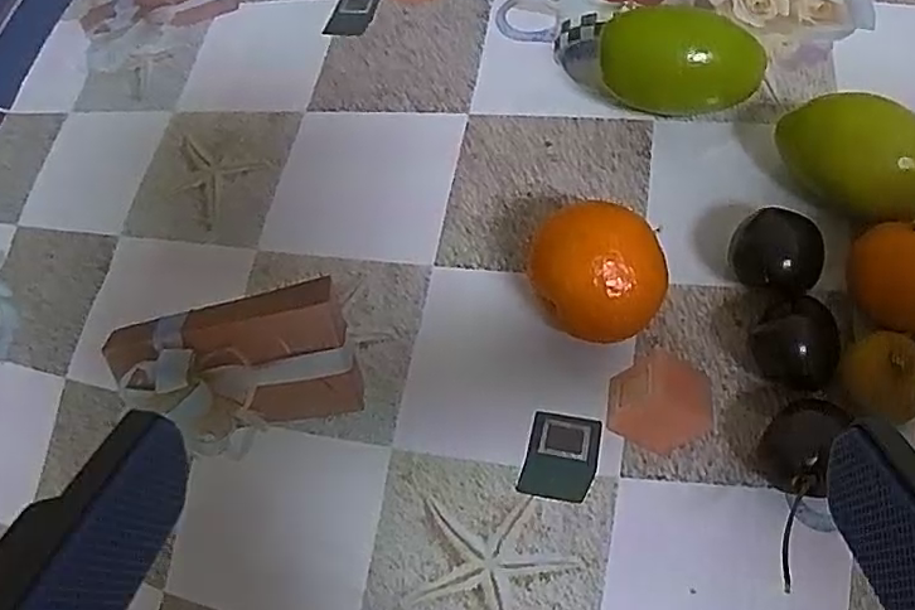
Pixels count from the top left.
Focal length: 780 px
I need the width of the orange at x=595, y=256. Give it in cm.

I'd estimate 3.6cm.

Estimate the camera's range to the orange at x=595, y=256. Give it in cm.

The orange at x=595, y=256 sits about 20.4cm away.

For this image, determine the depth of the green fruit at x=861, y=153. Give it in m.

Approximately 0.209m.

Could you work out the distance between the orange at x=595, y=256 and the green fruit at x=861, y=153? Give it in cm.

I get 8.5cm.

